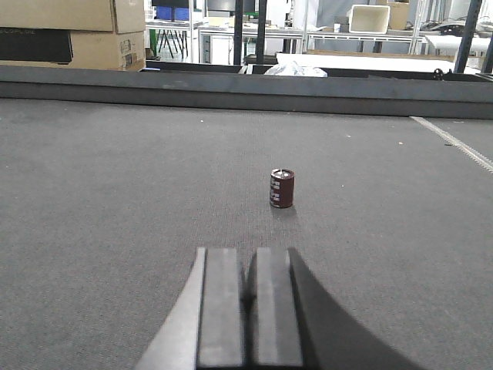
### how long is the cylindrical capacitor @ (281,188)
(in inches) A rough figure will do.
2 in

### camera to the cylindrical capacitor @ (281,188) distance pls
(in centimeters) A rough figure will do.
46 cm

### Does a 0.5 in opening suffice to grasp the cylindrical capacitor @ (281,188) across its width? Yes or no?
no

